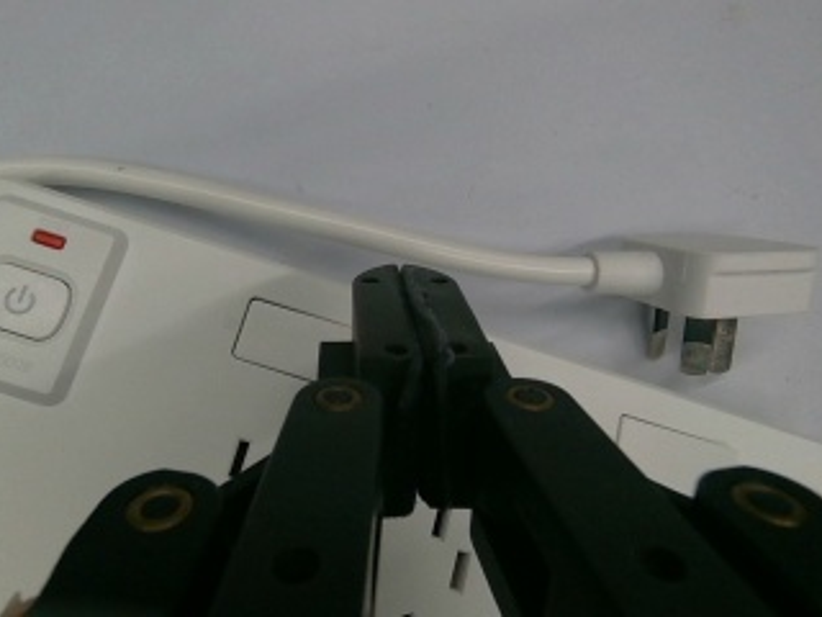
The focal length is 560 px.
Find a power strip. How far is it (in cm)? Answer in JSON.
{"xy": [106, 363], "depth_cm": 11.5}
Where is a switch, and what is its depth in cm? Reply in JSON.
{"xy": [19, 299], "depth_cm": 11.3}
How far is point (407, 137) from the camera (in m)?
0.163
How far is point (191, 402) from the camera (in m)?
0.116
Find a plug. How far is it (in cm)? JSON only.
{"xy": [735, 276], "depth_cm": 13.0}
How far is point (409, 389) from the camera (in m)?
0.081
